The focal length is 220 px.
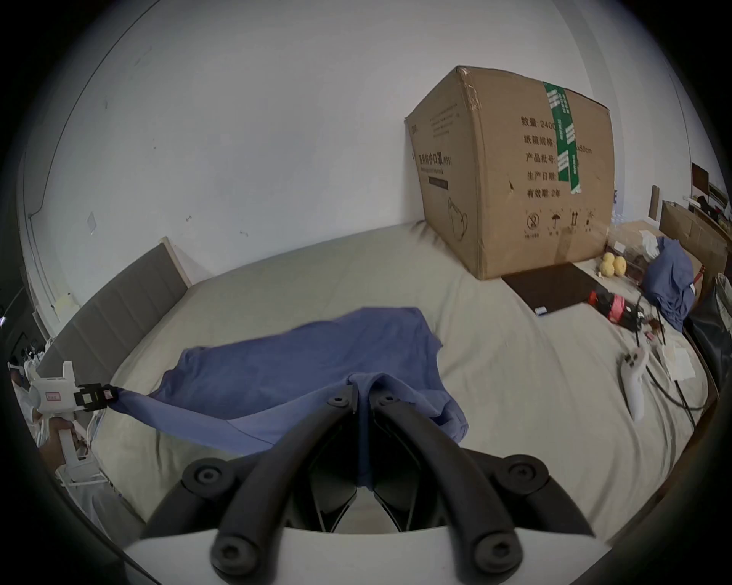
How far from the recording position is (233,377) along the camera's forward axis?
385 millimetres

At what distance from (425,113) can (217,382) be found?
36.49 inches

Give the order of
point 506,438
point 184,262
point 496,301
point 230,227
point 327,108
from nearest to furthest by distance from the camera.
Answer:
point 506,438
point 496,301
point 327,108
point 230,227
point 184,262

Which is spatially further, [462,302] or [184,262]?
[184,262]

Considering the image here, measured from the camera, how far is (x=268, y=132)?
2.463ft

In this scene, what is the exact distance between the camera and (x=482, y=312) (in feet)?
1.32

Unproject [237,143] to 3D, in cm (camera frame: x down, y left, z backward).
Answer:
(-72.3, 61.9, -75.9)

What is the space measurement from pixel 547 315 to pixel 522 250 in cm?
18.4

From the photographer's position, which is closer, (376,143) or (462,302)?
(462,302)

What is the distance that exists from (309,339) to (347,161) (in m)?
0.81

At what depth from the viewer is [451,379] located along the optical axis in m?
0.30

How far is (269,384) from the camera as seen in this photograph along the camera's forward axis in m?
0.36

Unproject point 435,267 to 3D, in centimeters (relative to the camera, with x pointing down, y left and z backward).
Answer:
(-7.4, -19.7, -59.3)

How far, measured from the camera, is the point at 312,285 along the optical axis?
666mm

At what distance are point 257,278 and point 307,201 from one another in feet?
1.41

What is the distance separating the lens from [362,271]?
66.5 cm

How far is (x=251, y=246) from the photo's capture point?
1.06m

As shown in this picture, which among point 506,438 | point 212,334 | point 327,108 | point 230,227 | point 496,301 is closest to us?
point 506,438

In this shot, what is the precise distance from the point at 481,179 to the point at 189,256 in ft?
5.01

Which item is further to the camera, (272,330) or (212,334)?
(212,334)

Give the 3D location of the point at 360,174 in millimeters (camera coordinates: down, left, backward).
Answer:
(-538, 28, -890)

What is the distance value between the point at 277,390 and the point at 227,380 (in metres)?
0.15

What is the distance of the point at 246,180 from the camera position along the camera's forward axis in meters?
0.87
